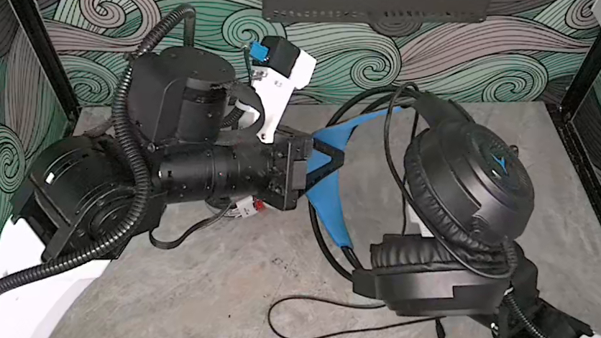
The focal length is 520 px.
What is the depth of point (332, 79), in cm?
123.6
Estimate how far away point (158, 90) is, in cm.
35.1
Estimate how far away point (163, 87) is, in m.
0.350
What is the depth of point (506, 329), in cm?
61.5
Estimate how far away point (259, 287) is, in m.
0.951
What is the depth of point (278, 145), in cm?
44.9
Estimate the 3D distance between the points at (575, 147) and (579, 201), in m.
0.205
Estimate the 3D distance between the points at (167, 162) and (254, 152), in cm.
8.0
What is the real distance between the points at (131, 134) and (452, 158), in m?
0.230
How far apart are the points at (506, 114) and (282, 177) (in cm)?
95.7
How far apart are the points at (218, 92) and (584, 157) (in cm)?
111.9
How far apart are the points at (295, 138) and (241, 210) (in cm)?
59.1
